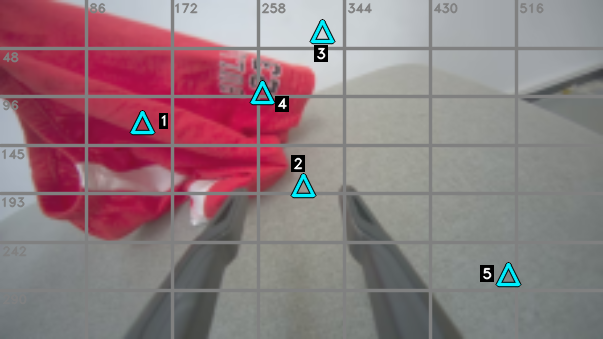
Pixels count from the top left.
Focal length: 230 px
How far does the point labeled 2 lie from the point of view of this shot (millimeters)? About 242 mm.
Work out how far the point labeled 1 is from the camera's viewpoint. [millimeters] 176 mm.
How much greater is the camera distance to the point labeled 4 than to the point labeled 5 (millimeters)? 101 mm.
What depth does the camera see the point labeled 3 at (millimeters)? Somewhere near 531 mm.
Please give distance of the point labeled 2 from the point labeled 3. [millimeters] Somewhere around 467 mm.
